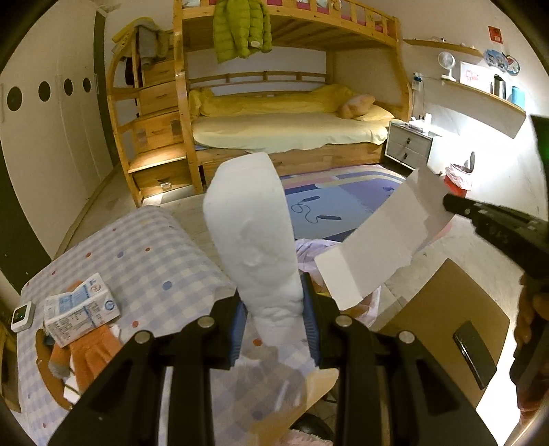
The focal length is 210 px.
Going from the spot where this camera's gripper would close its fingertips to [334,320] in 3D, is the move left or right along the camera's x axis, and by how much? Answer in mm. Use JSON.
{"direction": "right", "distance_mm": 24}

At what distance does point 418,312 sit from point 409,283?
475 mm

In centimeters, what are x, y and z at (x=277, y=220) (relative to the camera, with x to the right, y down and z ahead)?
(0.1, -0.4, 7.4)

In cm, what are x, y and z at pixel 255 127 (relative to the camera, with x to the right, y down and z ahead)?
(-11.4, -66.7, 122.2)

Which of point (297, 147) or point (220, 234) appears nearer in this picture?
point (220, 234)

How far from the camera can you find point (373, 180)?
4.575 ft

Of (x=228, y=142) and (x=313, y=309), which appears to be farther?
(x=228, y=142)

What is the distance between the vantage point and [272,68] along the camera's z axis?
2041 millimetres

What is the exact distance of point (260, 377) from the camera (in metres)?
0.164

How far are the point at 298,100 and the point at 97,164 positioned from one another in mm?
2258

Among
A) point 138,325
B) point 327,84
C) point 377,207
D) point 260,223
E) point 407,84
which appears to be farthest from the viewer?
point 327,84

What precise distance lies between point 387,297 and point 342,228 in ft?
1.352

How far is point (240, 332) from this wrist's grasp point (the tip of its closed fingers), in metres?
0.049

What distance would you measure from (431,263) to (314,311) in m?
1.015

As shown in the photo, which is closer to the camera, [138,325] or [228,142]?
[138,325]

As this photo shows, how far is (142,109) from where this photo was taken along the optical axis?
133.3 cm

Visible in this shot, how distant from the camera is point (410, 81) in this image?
1.252 m

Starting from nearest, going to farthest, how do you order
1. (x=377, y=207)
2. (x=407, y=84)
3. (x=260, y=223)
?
(x=260, y=223), (x=377, y=207), (x=407, y=84)

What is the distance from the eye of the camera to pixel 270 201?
7.0 centimetres

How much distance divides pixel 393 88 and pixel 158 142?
7.212 feet

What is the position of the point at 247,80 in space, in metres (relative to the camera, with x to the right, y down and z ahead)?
(-0.310, -1.824, 2.051)

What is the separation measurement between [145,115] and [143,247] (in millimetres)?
1618

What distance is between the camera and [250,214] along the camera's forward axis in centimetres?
7.1

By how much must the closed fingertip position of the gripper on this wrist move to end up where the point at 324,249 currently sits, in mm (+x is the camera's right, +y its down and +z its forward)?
(128, 10, 393)

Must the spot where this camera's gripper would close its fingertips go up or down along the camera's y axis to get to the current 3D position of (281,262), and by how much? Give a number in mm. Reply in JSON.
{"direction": "up", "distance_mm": 23}

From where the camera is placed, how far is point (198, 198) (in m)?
1.251

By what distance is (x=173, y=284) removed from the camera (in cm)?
25.0
